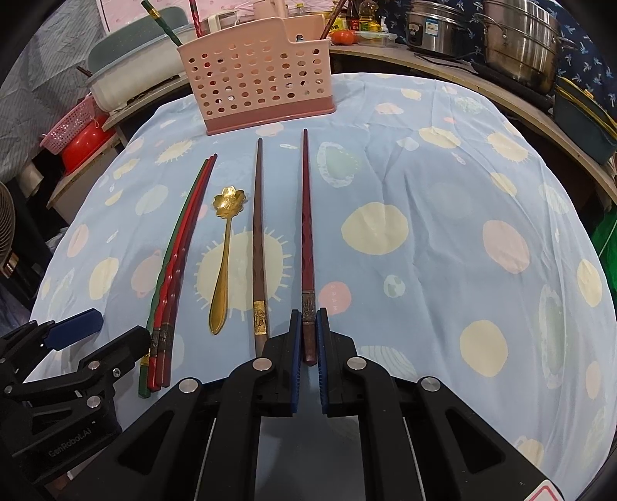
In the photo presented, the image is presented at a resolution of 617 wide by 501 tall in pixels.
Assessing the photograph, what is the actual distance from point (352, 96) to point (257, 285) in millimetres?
317

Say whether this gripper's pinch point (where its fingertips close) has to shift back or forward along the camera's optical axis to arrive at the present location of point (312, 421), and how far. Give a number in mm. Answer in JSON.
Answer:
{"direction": "back", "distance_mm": 35}

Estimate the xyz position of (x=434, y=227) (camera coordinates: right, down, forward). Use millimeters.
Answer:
(87, -22, 151)

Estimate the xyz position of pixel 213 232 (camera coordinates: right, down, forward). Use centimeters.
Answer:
(-7.4, -2.0, 17.2)

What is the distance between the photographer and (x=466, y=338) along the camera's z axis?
0.349ft

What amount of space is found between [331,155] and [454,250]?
0.14m

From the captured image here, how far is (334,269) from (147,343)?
0.12 metres

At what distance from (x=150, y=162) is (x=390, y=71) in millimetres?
736

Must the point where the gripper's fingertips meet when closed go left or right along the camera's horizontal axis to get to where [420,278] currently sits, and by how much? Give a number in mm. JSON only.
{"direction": "right", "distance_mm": 65}

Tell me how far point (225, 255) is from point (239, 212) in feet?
0.13

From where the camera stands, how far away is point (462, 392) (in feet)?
0.30

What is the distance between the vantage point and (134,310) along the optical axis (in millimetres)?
138

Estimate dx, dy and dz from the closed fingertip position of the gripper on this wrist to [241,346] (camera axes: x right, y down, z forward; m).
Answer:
(-0.038, 0.011, -0.009)

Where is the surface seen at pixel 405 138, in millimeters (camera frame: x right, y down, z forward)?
(101, -128, 217)

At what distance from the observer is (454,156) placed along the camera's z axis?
194 millimetres

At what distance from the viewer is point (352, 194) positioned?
6.99 inches

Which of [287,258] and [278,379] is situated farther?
[287,258]

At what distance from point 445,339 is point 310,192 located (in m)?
0.14

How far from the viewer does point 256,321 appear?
0.410 ft

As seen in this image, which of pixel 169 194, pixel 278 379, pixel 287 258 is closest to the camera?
pixel 278 379

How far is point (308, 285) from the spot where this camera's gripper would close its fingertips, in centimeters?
2.3

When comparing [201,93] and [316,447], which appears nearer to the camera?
[316,447]

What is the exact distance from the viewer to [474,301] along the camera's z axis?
0.12 metres

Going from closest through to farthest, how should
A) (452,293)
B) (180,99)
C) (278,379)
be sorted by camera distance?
(278,379)
(452,293)
(180,99)

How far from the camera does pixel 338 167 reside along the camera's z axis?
198 mm

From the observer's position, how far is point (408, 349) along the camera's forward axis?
0.11 metres

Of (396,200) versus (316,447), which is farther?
(396,200)
